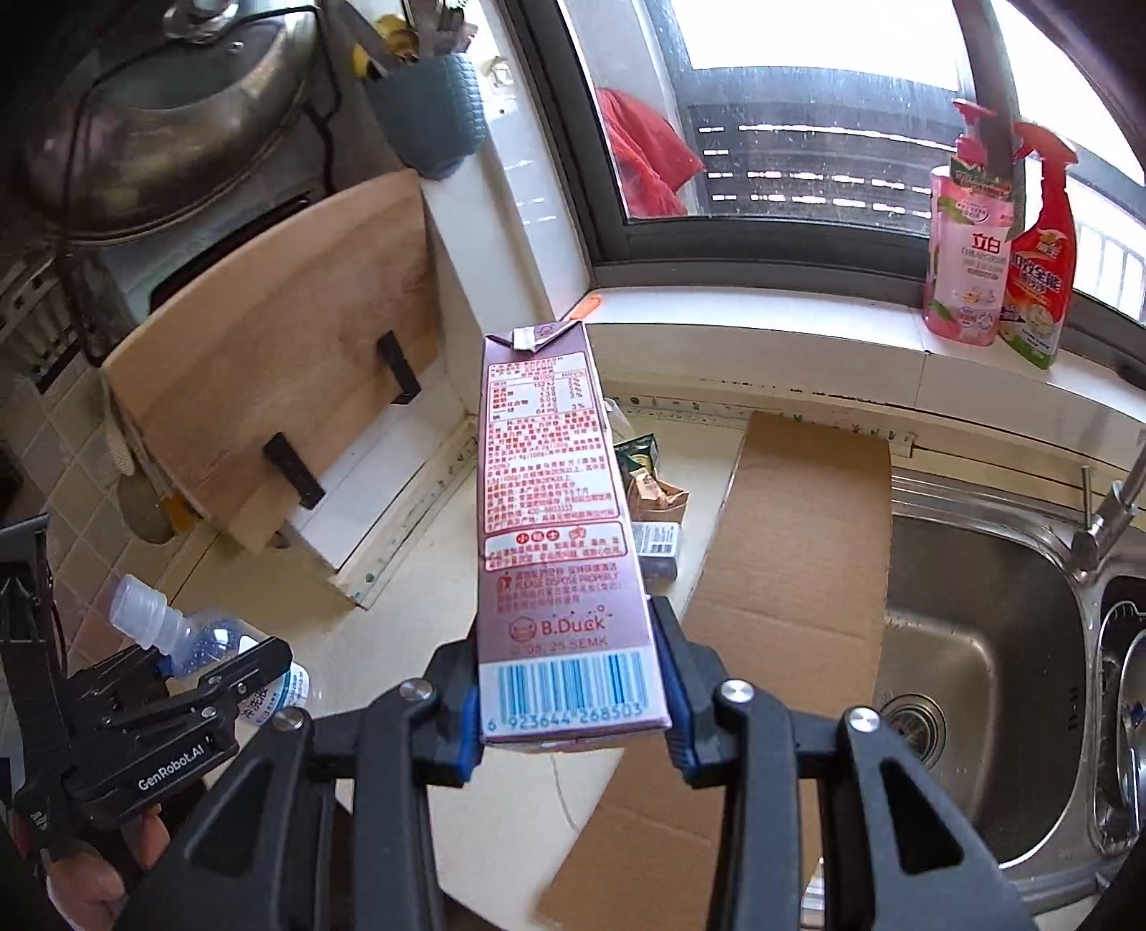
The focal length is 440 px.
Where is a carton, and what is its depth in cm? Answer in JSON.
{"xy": [566, 654], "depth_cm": 8.4}
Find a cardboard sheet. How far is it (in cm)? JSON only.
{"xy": [789, 596], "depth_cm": 31.6}
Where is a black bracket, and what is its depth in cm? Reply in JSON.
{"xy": [280, 454], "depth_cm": 30.2}
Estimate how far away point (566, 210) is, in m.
0.495
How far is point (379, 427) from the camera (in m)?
0.448
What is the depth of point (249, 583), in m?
0.506
